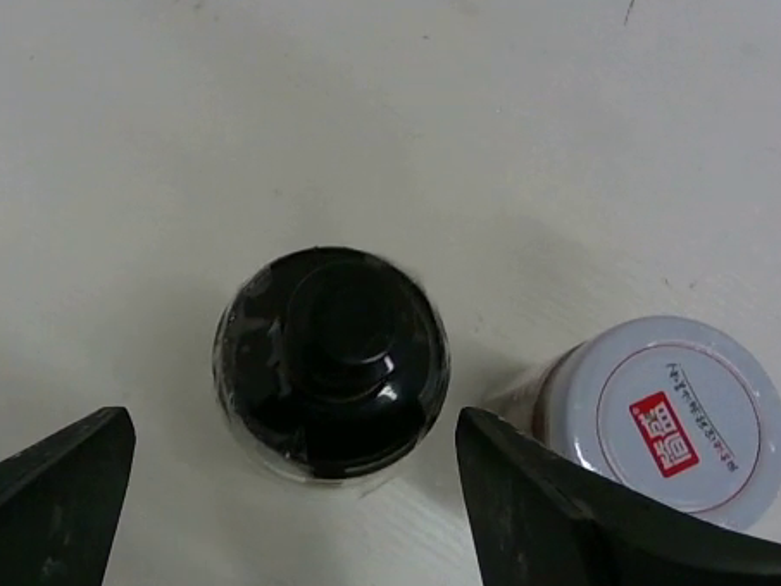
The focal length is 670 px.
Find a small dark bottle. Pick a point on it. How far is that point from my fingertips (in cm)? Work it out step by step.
Where the fingertips would meet: pixel (291, 424), depth ~ 14.9 cm
Small dark bottle: pixel (331, 347), depth ~ 12.7 cm
Ahead = object depth - fingertip depth = 12.7 - 14.9 = -2.2 cm
Right of the fingertips ~ 0.8 cm
Down from the fingertips ~ -1.7 cm
Distance = sqrt(ahead**2 + right**2 + down**2) = sqrt((-2.2)**2 + 0.8**2 + (-1.7)**2) = 2.9 cm
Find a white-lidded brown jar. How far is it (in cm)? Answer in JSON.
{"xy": [661, 404], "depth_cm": 17.6}
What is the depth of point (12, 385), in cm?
26.5
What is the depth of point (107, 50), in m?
0.30
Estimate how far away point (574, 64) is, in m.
0.30
